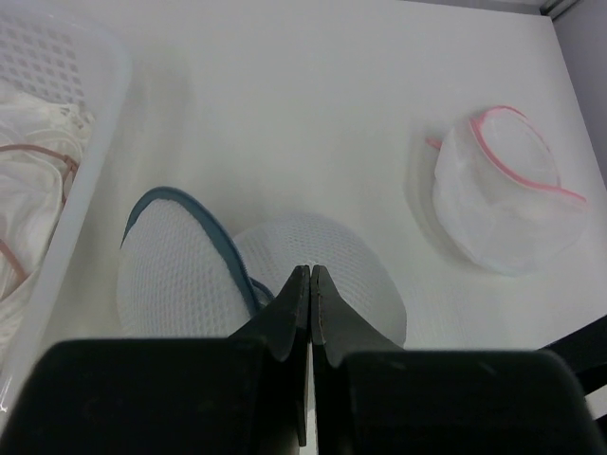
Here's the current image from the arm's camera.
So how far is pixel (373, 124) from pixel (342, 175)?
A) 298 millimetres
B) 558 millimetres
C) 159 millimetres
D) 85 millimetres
D)
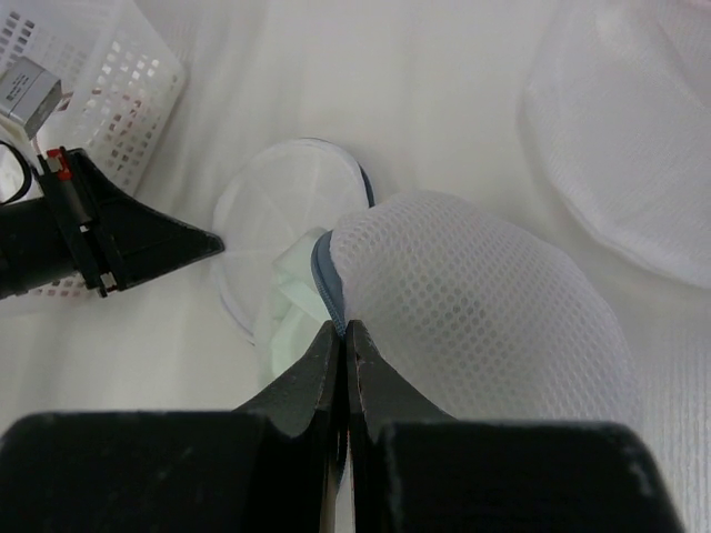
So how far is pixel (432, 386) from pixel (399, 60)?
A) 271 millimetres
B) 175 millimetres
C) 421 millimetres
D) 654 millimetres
A)
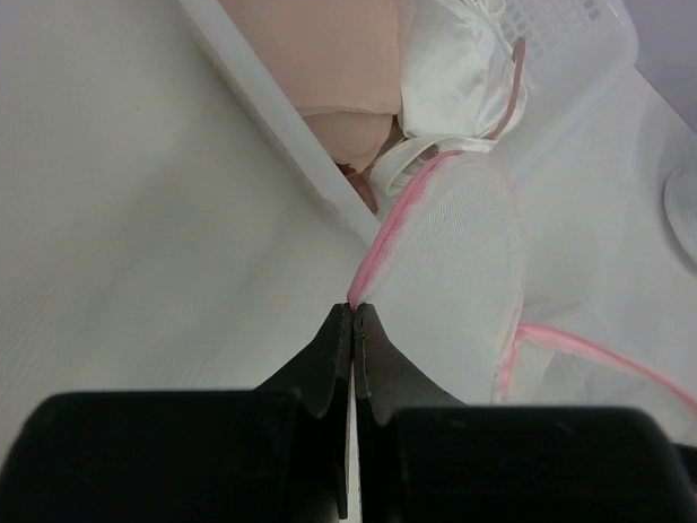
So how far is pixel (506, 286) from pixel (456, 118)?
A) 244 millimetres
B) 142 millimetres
B)
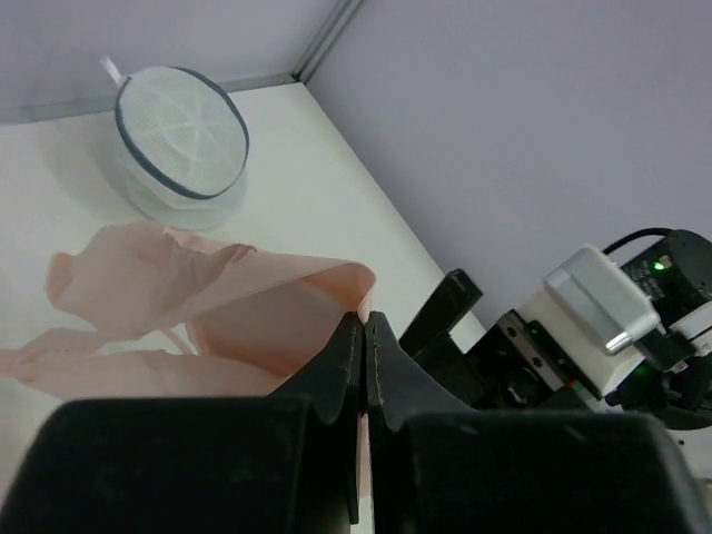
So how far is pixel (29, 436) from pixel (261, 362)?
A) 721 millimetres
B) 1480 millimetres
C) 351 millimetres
C)
